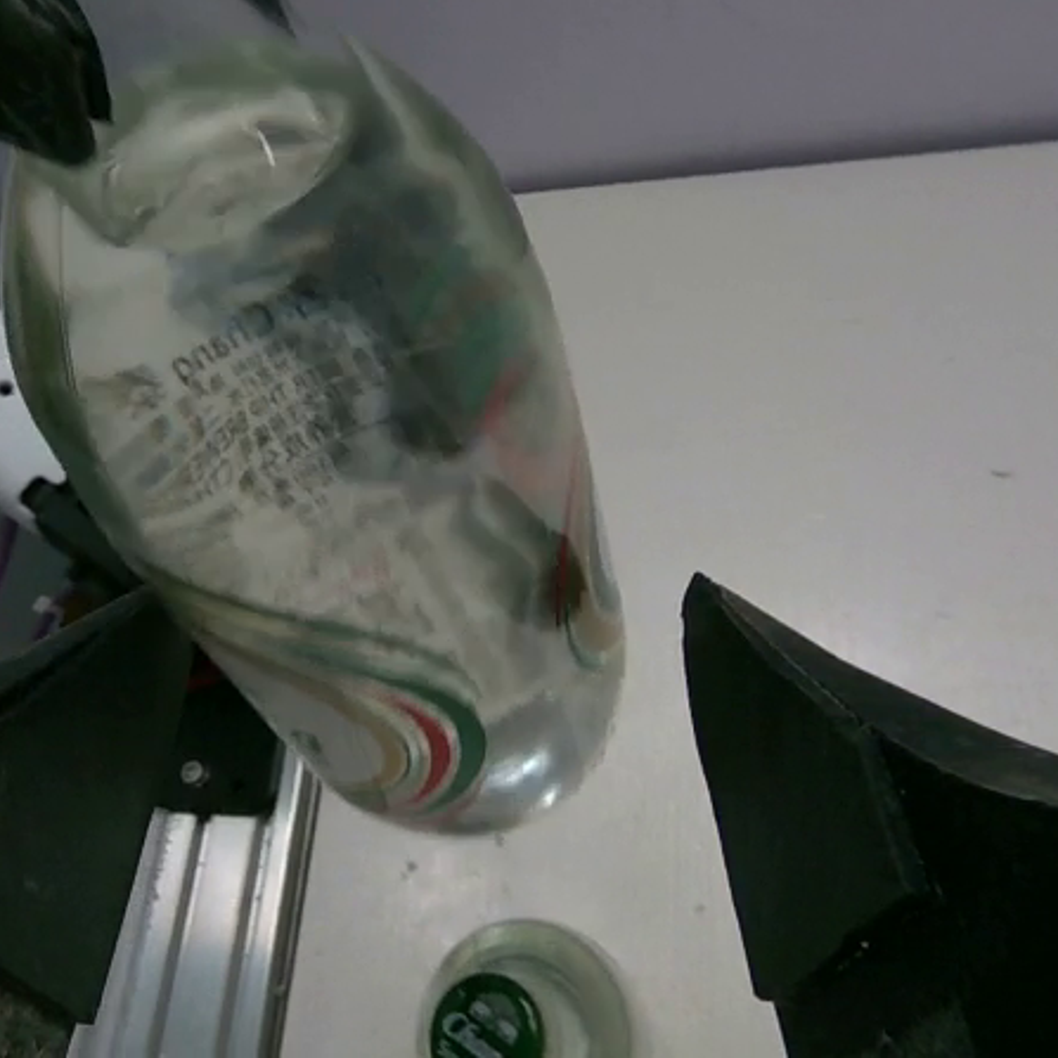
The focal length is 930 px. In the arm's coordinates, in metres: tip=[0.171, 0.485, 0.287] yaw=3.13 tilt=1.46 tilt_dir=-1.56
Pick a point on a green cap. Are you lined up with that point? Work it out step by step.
Green cap: pixel (486, 1016)
Going straight down, the gripper lands at: (433, 600)
Offset right in the picture ≈ -0.011 m, after correcting for the viewing angle (in raw pixels, the point is right of the landing spot)
Offset up in the picture ≈ -0.052 m
Picture right, in the arm's axes = (cos(yaw), sin(yaw)) = (cos(3.13), sin(3.13)) = (-1.000, 0.012)
Picture up, in the arm's axes = (-sin(yaw), cos(yaw)) = (-0.012, -1.000)
Move = offset right · picture right + offset up · picture up = -0.011 · (-1.000, 0.012) + (-0.052) · (-0.012, -1.000) = (0.012, 0.052) m
New position = tip + move = (0.171, 0.485) + (0.012, 0.052) = (0.183, 0.537) m
Length of the move = √(0.012² + 0.052²) = 0.053 m
Lined up (within 0.02 m)? 0.053 ≥ 0.02, so no
